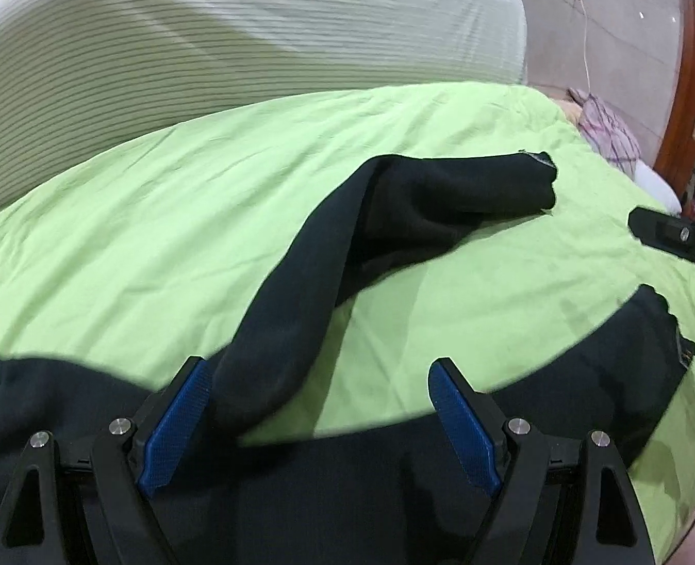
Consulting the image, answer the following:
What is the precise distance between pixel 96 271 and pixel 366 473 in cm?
26.5

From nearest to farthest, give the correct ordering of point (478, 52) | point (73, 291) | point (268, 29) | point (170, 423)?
point (170, 423) < point (73, 291) < point (268, 29) < point (478, 52)

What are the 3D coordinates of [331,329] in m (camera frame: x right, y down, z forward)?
(-0.011, 0.032, 0.218)

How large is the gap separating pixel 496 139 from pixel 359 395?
408mm

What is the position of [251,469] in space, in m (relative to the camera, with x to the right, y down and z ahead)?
(-0.050, 0.104, 0.148)

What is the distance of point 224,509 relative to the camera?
0.130 meters

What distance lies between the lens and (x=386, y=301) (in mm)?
233

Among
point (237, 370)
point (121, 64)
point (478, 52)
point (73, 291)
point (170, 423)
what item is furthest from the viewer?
point (478, 52)

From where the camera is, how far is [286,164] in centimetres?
32.4

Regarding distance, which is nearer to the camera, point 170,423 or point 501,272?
point 170,423

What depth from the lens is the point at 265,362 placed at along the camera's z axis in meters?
0.153

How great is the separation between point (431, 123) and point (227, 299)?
35.8cm

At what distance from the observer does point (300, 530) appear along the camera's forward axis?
128mm

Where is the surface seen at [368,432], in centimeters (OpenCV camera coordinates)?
(1.3, 8.5, 16.7)

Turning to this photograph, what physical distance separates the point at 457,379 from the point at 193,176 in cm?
32.5

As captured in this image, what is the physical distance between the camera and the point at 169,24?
0.860 ft

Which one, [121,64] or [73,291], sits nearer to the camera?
[73,291]

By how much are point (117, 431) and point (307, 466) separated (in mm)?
115

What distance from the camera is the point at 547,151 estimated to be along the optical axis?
0.401 metres

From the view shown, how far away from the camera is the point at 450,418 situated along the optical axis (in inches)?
3.72

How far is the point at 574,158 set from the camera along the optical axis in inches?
15.71

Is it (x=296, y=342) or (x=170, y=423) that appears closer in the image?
(x=170, y=423)

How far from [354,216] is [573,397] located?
201 mm
